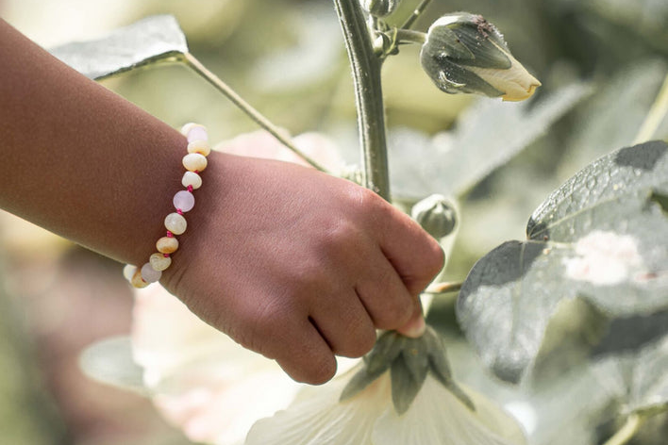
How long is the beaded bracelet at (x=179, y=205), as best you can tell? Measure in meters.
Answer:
My estimate is 0.05 metres.
